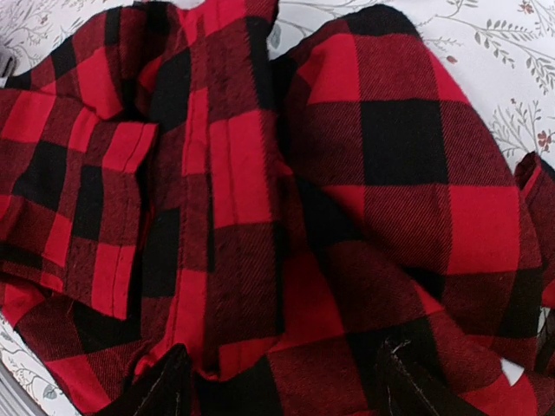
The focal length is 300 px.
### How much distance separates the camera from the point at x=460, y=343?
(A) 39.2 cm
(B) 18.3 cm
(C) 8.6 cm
C

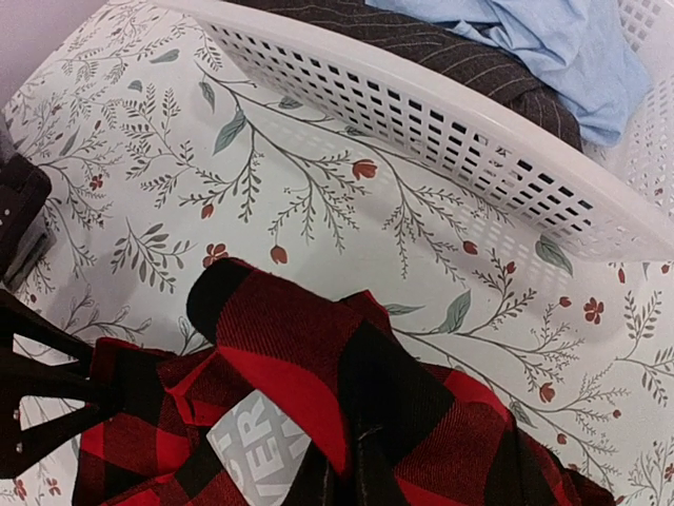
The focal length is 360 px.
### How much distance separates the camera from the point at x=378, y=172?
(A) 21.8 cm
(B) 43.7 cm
A

